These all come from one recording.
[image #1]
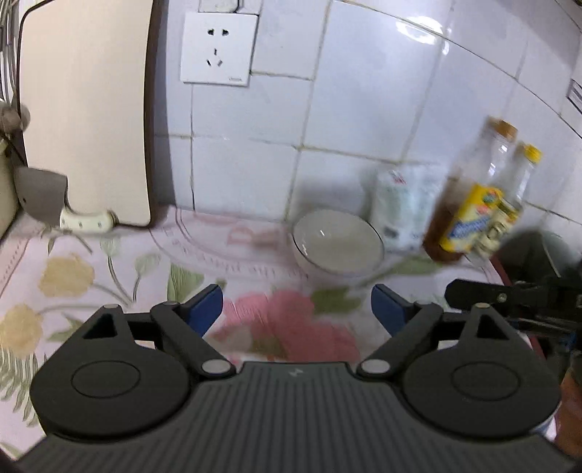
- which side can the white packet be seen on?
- Right.
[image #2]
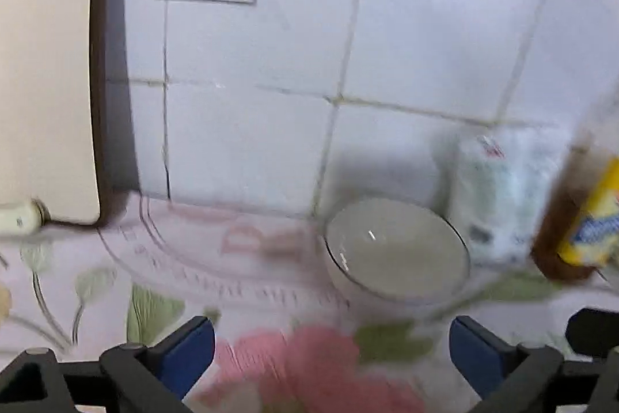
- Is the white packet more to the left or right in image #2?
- Right.
